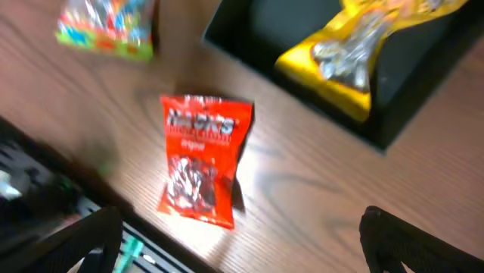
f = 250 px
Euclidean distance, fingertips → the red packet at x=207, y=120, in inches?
roughly 8.7 inches

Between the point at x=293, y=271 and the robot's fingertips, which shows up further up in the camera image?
the robot's fingertips

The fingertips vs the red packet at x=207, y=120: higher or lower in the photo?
lower

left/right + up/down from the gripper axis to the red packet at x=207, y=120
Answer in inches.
1.6 inches to the left, then 1.5 inches down

